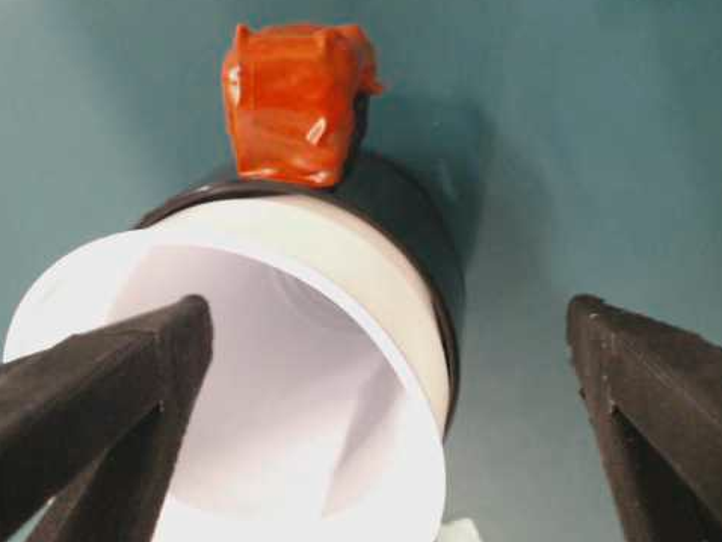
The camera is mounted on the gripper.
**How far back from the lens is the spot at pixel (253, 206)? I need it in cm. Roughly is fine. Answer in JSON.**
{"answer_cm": 16}

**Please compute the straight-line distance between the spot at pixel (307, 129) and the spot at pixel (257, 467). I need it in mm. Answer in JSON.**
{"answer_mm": 74}

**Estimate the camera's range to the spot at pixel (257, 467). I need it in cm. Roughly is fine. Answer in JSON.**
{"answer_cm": 20}

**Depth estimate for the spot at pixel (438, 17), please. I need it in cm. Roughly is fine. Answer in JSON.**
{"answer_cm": 22}

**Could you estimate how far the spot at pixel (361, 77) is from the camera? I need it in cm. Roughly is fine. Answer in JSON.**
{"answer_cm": 17}

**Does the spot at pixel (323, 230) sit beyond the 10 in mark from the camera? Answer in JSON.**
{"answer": false}

